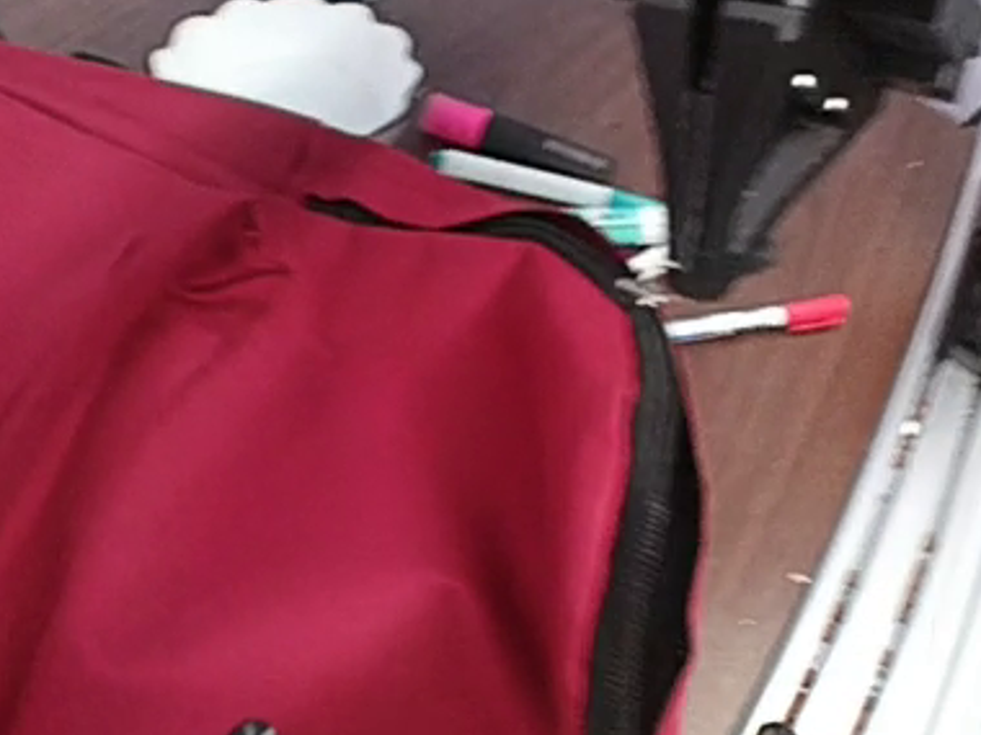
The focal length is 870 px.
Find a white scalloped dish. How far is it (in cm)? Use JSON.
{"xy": [311, 55], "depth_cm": 44.4}
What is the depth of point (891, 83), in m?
0.209
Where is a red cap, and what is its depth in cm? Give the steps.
Position in the image: (460, 125)
Endpoints: (425, 113), (484, 131)
Apparent size = sqrt((484 - 425)^2 + (131 - 113)^2) = 62 px
Actual size ≈ 3.3 cm
Distance = focal length * actual size / apparent size = 870 * 3.3 / 62 = 46.3 cm
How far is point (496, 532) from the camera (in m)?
0.208
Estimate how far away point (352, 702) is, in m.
0.186
